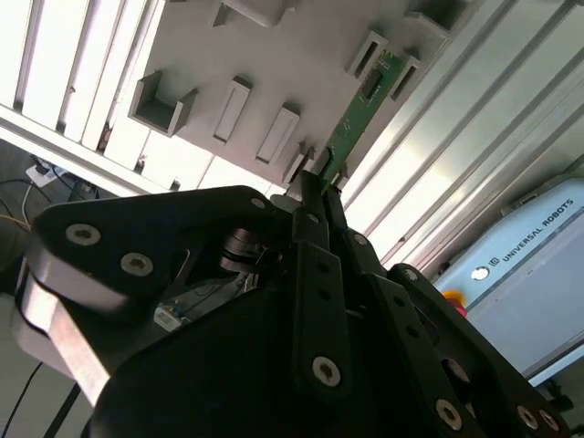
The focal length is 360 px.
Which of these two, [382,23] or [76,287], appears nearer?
[76,287]

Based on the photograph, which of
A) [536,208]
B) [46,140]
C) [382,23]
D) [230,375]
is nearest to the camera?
[230,375]

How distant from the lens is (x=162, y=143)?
1.149 ft

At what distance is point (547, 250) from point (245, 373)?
1.282 ft

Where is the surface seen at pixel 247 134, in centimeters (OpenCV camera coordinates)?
(-3.9, -7.5, 33.2)

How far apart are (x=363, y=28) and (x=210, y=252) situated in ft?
0.821

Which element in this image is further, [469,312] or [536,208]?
[469,312]

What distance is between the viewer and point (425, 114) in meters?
0.325

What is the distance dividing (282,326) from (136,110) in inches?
10.47

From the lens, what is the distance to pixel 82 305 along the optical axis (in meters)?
0.071

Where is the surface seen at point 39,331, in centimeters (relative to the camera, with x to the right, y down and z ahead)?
(-5.6, 2.6, 8.0)

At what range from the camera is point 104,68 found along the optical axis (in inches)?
12.44

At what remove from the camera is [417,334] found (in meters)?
0.086

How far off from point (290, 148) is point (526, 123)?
0.709 feet

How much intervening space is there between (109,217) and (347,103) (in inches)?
10.58

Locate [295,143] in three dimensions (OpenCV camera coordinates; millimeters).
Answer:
(4, -67, 335)

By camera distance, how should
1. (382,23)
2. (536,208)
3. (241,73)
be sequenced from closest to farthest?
(382,23)
(241,73)
(536,208)

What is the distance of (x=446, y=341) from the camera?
0.342ft

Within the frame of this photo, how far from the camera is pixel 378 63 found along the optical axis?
159mm

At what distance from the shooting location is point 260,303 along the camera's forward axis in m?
0.084

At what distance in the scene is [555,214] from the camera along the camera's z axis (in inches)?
12.99

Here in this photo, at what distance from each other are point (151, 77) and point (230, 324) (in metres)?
0.279

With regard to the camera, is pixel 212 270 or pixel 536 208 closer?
pixel 212 270
